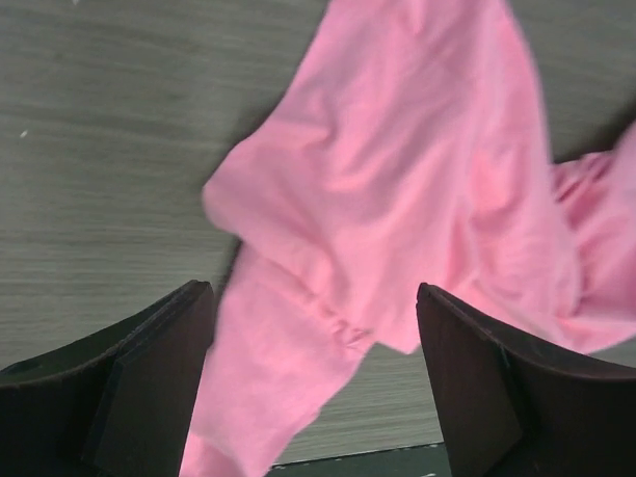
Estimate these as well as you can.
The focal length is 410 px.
What's the distance to point column 417, row 438 from the camera position?
Answer: 33.6 centimeters.
What depth would a depth sensor at the camera report for point column 162, row 348?
Answer: 10.1 centimeters.
Note to self: check how much farther point column 483, row 253 is from the camera than point column 387, row 137.
Answer: 4.1 centimeters.
I want to know how far point column 494, row 71 is from the camera.
Answer: 23.9 centimeters.
From where the camera stands, is point column 392, row 296 or point column 64, row 79 closer?
Answer: Point column 64, row 79.
In three-dimensional space, how far apart are point column 417, row 438 and point column 162, row 348?
Answer: 29.8 centimeters.
Please give distance of point column 483, row 253 from point column 494, row 71.
Answer: 11.8 centimeters.
